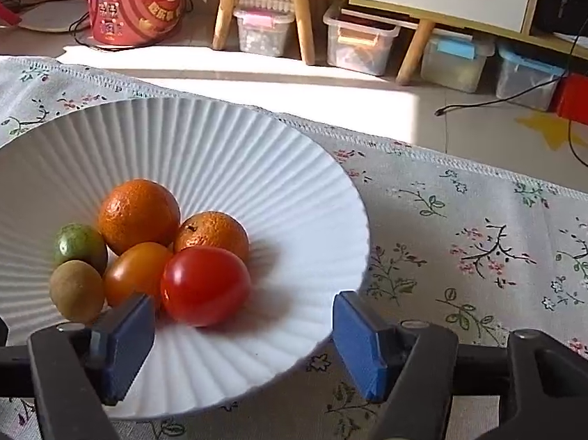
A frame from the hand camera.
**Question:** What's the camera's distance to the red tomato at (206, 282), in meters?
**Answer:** Roughly 0.203 m from the viewpoint.

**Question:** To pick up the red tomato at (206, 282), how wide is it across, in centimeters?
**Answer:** 3.7 cm

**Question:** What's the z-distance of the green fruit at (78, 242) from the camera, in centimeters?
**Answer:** About 23.3 cm.

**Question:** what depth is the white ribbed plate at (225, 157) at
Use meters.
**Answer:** Around 0.299 m.

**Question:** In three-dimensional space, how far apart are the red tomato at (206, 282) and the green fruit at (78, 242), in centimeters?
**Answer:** My estimate is 7.0 cm.

